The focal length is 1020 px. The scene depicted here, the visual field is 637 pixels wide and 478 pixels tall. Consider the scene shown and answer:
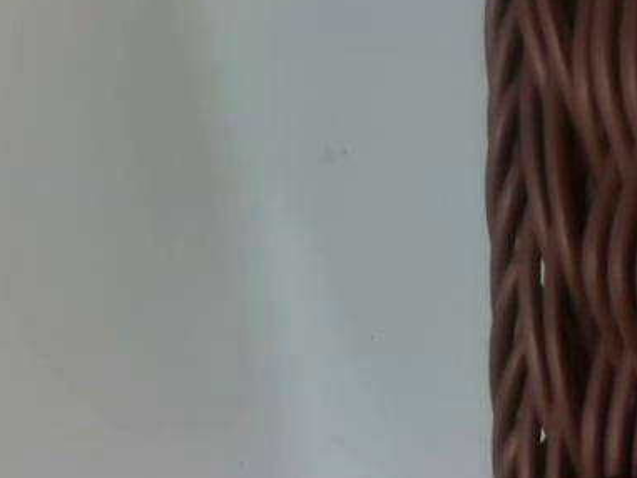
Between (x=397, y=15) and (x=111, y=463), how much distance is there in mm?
234

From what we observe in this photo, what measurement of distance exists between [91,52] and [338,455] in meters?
0.191

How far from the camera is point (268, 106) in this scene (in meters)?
0.433

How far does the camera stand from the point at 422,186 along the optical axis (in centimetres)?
46.4

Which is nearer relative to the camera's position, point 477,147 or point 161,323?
point 161,323

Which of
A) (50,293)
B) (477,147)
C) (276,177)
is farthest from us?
(477,147)

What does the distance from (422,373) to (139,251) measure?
0.138 meters

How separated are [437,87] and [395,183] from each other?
0.052m

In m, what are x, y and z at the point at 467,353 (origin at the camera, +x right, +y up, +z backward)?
(0.067, -0.052, -0.462)

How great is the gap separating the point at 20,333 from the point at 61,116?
0.276 feet

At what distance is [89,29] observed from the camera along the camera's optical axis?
402 millimetres

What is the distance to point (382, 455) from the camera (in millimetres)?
436

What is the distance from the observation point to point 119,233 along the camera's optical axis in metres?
0.396

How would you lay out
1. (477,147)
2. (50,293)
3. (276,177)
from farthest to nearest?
(477,147) → (276,177) → (50,293)

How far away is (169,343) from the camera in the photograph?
40.0 cm

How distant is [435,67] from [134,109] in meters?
0.147

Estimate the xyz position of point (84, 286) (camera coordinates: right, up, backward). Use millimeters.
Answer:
(-89, -18, -387)

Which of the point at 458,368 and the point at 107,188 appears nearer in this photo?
the point at 107,188

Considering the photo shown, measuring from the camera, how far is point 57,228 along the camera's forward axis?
0.385m

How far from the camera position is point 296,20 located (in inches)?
17.51

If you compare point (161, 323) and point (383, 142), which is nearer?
point (161, 323)

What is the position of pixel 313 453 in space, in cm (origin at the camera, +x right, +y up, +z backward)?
(-0.2, -8.9, -42.1)

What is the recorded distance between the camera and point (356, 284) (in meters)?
0.442
